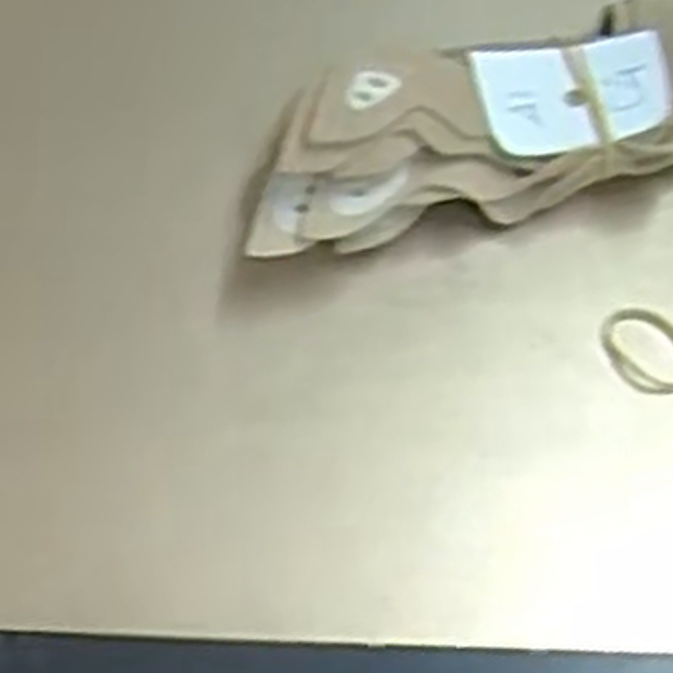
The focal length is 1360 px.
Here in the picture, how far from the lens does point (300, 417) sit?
1.193ft

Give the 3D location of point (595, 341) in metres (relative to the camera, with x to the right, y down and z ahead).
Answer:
(0.072, 0.002, 0.383)

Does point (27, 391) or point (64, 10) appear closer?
point (27, 391)

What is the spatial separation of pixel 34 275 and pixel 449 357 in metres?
0.121

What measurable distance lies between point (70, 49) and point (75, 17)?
1.7 cm

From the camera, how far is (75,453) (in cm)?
35.7

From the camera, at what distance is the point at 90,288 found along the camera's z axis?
1.277 feet

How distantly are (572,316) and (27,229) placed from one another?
0.524 ft

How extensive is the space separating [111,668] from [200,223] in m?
0.141

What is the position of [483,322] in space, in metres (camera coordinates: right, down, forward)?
(0.041, -0.004, 0.385)

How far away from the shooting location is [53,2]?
461 mm

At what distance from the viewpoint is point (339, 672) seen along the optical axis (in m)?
0.306

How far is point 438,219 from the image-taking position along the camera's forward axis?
0.398 m

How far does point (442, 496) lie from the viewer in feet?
1.161

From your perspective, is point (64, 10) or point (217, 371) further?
point (64, 10)

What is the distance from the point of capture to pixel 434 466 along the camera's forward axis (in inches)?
14.13

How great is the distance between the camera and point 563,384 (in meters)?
0.376

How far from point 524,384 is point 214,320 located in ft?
0.285

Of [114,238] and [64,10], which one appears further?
[64,10]

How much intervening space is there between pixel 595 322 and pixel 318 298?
3.06 inches

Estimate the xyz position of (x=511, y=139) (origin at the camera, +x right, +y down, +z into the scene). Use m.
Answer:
(0.049, -0.055, 0.393)
